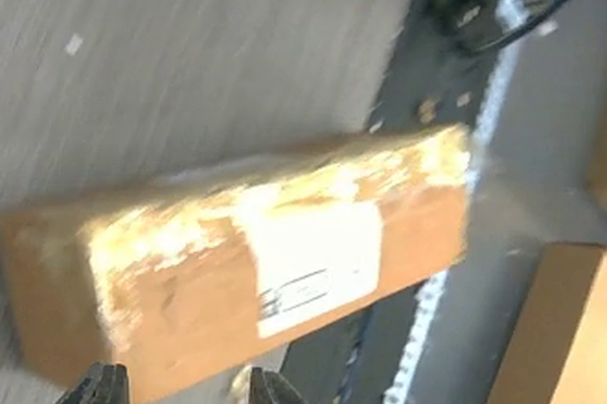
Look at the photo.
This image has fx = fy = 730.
<question>Is the gap between the fingertips and the box at pixel x=164, y=278 smaller than 20 centimetres?</question>
<answer>yep</answer>
